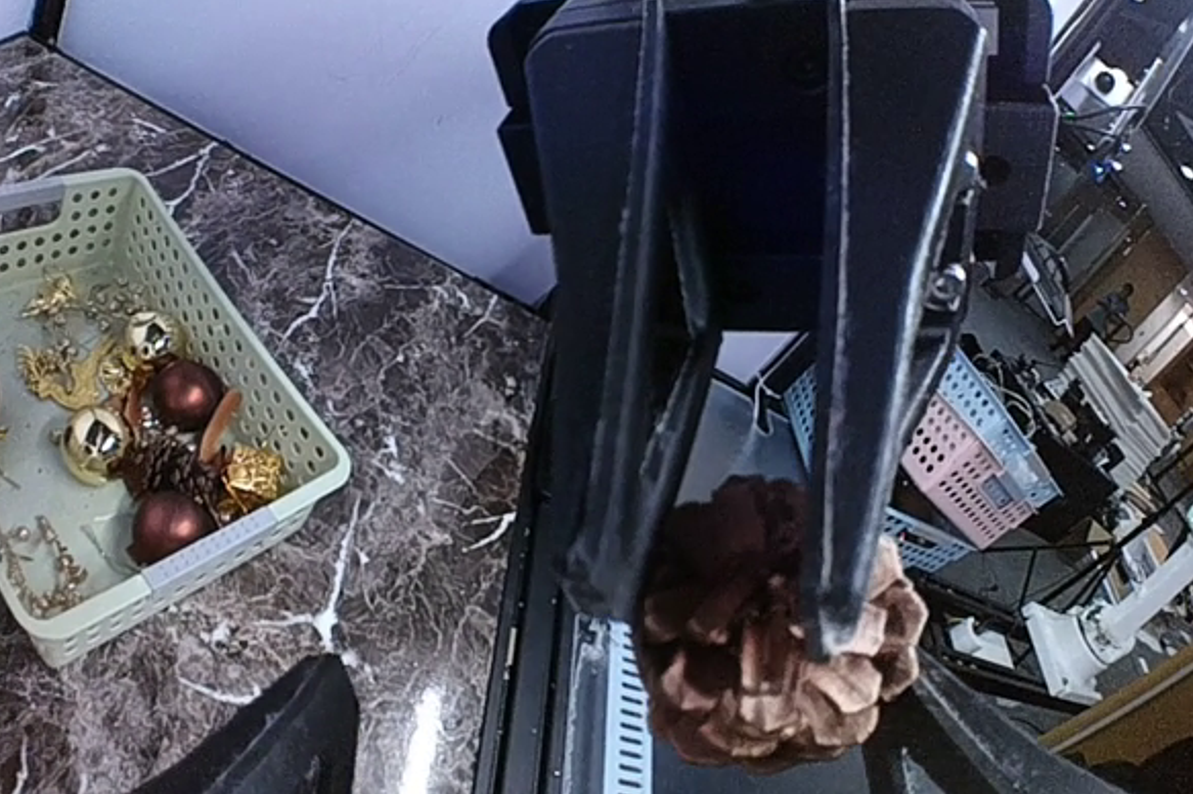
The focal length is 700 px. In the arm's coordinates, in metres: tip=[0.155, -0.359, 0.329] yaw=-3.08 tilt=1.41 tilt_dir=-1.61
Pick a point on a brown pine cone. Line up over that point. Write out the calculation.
Brown pine cone: pixel (776, 668)
Where the gripper would land: (611, 694)
Offset right in the image ~ 0.001 m
Offset up in the image ~ -0.010 m (measured parallel to the ground, though from here the point appears above the landing spot)
Image right, in the arm's axes = (cos(yaw), sin(yaw)) = (cos(-3.08), sin(-3.08)) = (-0.998, -0.062)
Image up, in the arm's axes = (-sin(yaw), cos(yaw)) = (0.062, -0.998)
Move = offset right * image right + offset up * image up = 0.001 * (-0.998, -0.062) + (-0.010) * (0.062, -0.998) = (-0.002, 0.010) m
Target = tip + move = (0.155, -0.359) + (-0.002, 0.010) = (0.153, -0.349) m
Length of the move = sqrt((-0.002)**2 + 0.010**2) = 0.010 m
Lined up before the move (within 0.02 m)? 0.010 < 0.02, so yes
